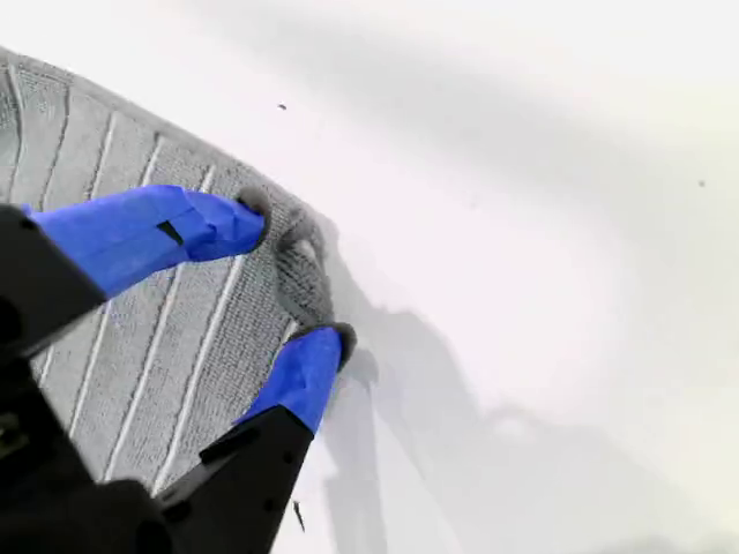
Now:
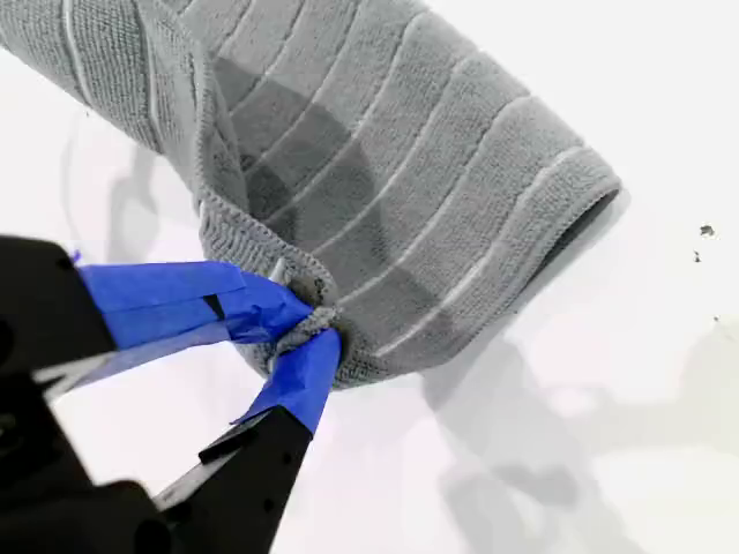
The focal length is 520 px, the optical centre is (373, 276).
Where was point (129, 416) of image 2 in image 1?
out of view
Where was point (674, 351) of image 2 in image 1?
out of view
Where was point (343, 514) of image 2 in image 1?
out of view
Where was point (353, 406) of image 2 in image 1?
out of view
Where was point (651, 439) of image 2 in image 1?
out of view
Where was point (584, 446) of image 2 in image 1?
out of view
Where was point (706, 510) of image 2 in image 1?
out of view
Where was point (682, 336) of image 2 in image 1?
out of view
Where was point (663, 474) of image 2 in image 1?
out of view
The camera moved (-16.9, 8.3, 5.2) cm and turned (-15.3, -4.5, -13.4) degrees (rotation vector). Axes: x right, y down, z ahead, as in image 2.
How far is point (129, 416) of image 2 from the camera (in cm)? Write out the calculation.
Same point in image 1: out of view, so can't triangulate
Estimated depth ≈ 33.5 cm
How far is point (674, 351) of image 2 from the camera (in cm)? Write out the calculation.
Same point in image 1: out of view, so can't triangulate
Estimated depth ≈ 17.2 cm
